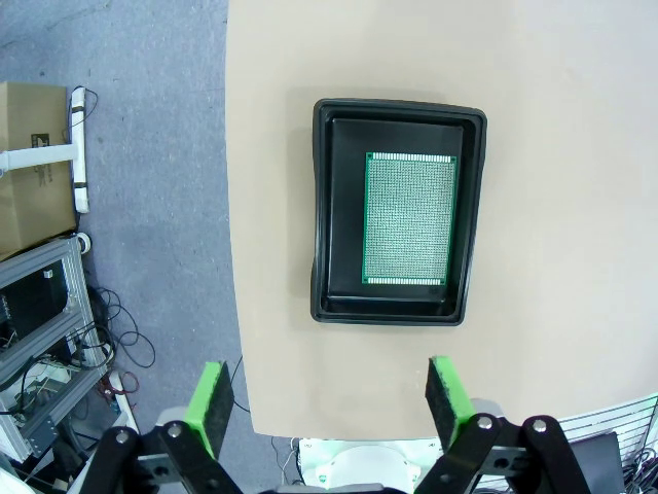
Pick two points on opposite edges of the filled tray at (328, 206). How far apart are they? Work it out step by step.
Actual size ≈ 13.2 cm
Opposite edges: (315, 209), (477, 217)
Size in pixels = √((477 − 315)² + (217 − 209)²) = 162 px
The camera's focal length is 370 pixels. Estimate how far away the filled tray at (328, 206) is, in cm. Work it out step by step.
Distance from the camera = focal length × actual size / size in pixels = 370 × 13.2 / 162 = 30.1 cm
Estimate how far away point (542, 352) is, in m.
0.36
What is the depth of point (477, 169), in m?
0.28
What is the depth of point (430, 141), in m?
0.30
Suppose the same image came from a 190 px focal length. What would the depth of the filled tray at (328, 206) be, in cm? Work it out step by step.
Distance from the camera = focal length × actual size / size in pixels = 190 × 13.2 / 162 = 15.5 cm
